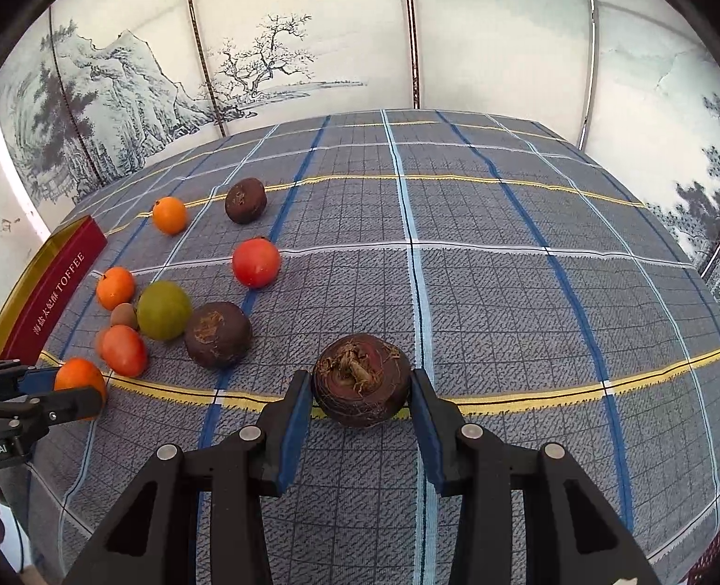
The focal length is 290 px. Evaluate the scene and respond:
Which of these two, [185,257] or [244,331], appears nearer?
[244,331]

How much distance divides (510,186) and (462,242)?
11.9 cm

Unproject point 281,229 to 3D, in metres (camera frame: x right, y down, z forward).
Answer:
(-0.063, -0.051, 0.220)

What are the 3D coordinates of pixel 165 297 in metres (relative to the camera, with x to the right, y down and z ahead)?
(-0.114, 0.002, 0.142)

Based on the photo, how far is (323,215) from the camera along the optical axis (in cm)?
22.6

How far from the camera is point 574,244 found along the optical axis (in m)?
0.181

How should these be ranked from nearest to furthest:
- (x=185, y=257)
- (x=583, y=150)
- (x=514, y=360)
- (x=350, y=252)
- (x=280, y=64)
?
(x=514, y=360) → (x=350, y=252) → (x=185, y=257) → (x=280, y=64) → (x=583, y=150)

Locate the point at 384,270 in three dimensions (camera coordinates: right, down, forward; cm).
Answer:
(1.5, -1.4, 17.7)

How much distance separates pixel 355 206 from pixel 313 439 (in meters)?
0.180

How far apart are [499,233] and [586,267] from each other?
0.244 feet

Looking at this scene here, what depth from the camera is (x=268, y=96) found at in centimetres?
54.9

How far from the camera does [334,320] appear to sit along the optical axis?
0.153 meters

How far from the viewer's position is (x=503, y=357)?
5.11 inches

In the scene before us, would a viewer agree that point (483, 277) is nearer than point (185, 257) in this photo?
Yes

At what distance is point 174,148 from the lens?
1.992ft

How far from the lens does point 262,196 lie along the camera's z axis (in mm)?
227

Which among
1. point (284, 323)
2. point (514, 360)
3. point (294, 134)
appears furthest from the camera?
point (294, 134)

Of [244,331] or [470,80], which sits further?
[470,80]

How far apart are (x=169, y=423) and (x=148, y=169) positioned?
665 millimetres

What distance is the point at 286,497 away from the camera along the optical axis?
0.095 metres

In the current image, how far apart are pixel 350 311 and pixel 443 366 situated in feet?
0.191

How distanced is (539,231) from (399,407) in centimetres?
18.2

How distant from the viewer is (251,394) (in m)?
0.129
